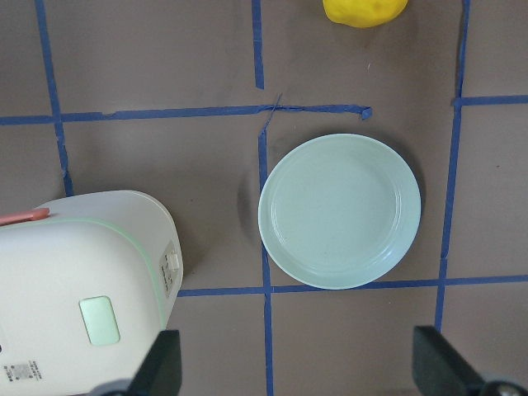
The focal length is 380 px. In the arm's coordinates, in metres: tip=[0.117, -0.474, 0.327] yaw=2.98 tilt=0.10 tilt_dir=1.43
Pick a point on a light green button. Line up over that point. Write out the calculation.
Light green button: pixel (96, 308)
Where the gripper would land: (275, 195)
Gap right in the image ≈ -0.154 m
Gap up in the image ≈ -0.062 m
Image right, in the arm's axes = (cos(yaw), sin(yaw)) = (cos(2.98), sin(2.98)) = (-0.987, 0.161)
Image up, in the arm's axes = (-sin(yaw), cos(yaw)) = (-0.161, -0.987)
Move = gap right · image right + gap up · image up = -0.154 · (-0.987, 0.161) + (-0.062) · (-0.161, -0.987) = (0.162, 0.036) m
Goal = tip + move = (0.117, -0.474) + (0.162, 0.036) = (0.279, -0.438) m
Length of the move = √(0.162² + 0.036²) = 0.166 m
Lined up already (within 0.02 m)? 0.166 ≥ 0.02, so no
